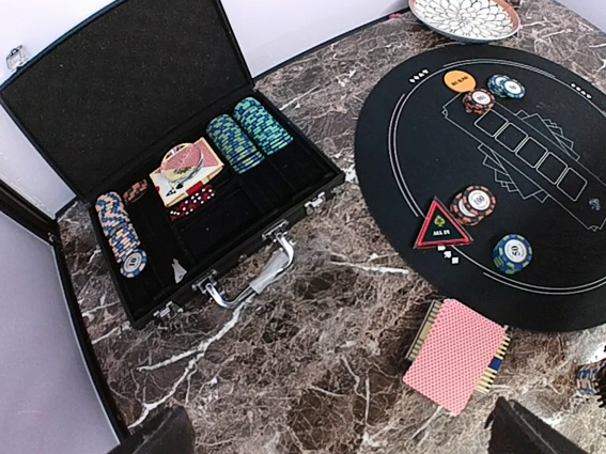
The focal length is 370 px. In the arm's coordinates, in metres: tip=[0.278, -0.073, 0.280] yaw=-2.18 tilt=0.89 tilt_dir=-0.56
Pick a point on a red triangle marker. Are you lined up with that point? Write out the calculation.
Red triangle marker: at (441, 227)
Where the gripper would land, going straight down: (357, 412)
Offset right in the image: about 0.101 m
Offset up in the image: about 0.195 m
Image right, in the arm's axes = (cos(yaw), sin(yaw)) = (cos(-2.18), sin(-2.18)) = (-0.572, -0.820)
Image up, in the arm's axes = (-sin(yaw), cos(yaw)) = (0.820, -0.572)
Move = offset right * image right + offset up * image up = 0.101 * (-0.572, -0.820) + 0.195 * (0.820, -0.572) = (0.102, -0.194) m
Target = tip + move = (0.278, -0.073) + (0.102, -0.194) = (0.380, -0.267) m
Length of the move = sqrt(0.102^2 + (-0.194)^2) = 0.219 m
Lined up (within 0.02 m)? 0.219 >= 0.02, so no
